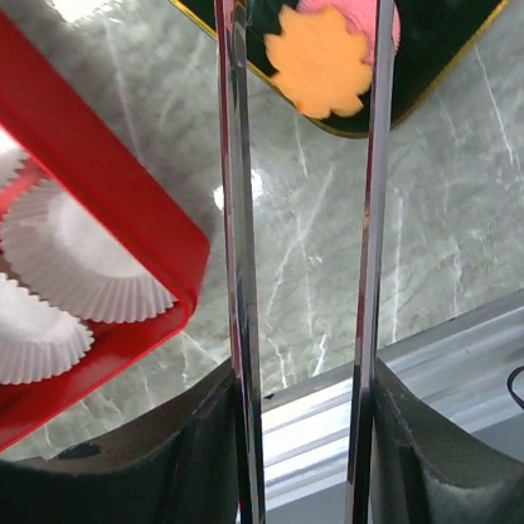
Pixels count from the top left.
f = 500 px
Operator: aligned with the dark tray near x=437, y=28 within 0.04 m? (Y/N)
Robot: N.
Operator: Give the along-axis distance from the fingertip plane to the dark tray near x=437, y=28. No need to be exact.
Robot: Approximately 15 cm.
